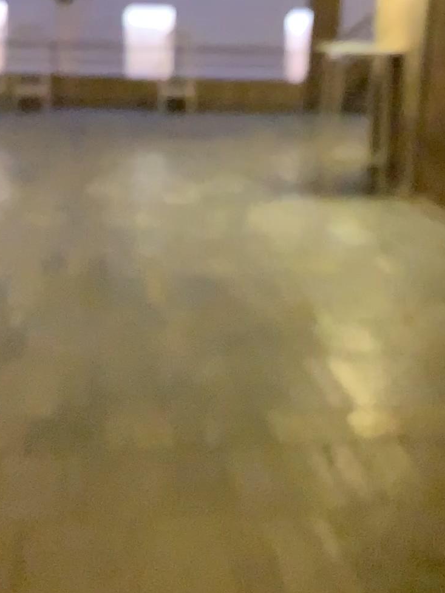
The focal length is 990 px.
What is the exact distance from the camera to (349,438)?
3.35 metres

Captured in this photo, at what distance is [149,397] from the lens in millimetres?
3674

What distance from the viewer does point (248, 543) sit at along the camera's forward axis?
2655 mm

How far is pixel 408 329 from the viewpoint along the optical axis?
4.60 meters

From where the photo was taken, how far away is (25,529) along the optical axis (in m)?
2.70

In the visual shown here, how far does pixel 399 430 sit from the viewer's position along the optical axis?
3.44 m

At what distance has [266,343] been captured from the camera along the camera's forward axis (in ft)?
14.3

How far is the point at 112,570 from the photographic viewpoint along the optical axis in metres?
2.50
